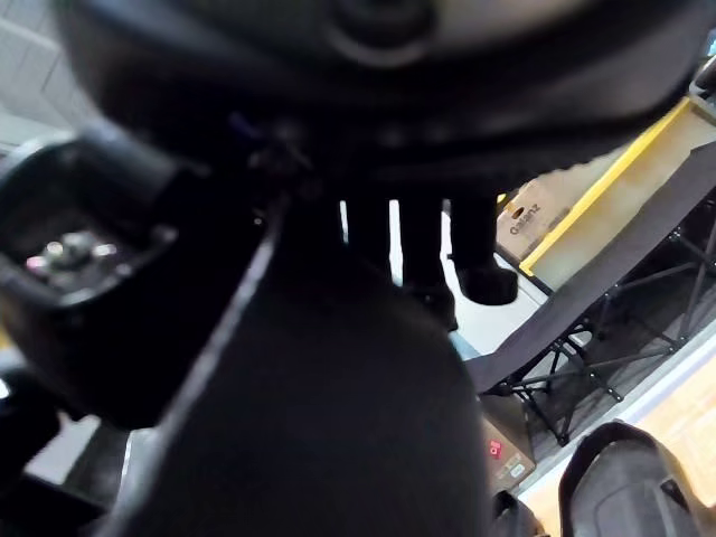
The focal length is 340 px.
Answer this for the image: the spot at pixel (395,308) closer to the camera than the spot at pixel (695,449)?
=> Yes
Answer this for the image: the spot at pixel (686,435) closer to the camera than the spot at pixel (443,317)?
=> No
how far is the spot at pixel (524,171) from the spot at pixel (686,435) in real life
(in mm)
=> 436 mm
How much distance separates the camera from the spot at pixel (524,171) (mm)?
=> 65 mm
